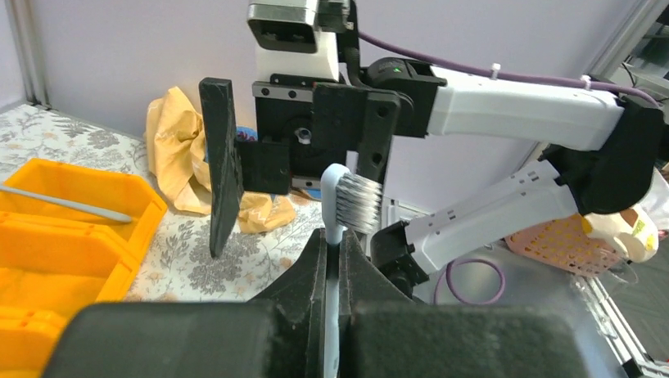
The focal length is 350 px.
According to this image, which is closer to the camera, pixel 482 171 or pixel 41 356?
pixel 41 356

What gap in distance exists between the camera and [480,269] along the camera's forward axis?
0.706 metres

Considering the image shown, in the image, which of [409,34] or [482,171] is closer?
[409,34]

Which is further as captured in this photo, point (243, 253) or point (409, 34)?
point (409, 34)

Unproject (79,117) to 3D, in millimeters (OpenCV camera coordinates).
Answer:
(-561, -157, 776)

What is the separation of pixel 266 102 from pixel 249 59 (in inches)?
18.18

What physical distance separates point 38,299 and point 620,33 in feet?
3.027

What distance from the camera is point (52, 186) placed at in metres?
0.504

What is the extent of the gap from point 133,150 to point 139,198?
203mm

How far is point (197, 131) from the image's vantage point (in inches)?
26.76

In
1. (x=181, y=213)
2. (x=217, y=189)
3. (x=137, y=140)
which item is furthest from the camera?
(x=137, y=140)

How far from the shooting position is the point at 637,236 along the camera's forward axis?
1.891ft

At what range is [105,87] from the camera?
2.424ft

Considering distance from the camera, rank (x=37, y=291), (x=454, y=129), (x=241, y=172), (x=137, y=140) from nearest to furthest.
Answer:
1. (x=241, y=172)
2. (x=454, y=129)
3. (x=37, y=291)
4. (x=137, y=140)

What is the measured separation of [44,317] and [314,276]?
37.8 cm

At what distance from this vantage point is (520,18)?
57.6 centimetres

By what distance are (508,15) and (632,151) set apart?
35.2 centimetres

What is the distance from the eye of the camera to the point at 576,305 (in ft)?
2.342

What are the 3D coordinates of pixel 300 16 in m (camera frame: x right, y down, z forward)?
(-0.020, -0.102, 0.208)

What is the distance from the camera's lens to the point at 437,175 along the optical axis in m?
0.769

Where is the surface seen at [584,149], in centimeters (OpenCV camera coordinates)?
(25.5, -4.0, 35.1)

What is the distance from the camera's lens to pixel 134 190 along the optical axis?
0.526m

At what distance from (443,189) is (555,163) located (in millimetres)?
389
